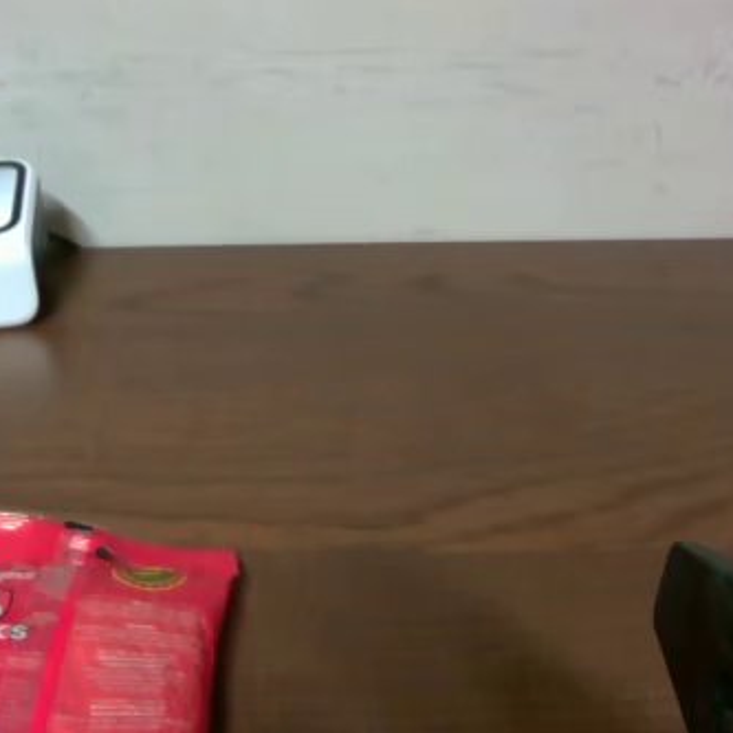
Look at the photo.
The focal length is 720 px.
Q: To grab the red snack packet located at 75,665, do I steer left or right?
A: left
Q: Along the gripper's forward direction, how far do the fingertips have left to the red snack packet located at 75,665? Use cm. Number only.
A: 10
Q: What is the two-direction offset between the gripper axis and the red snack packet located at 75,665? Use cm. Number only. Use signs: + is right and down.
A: -7, 12
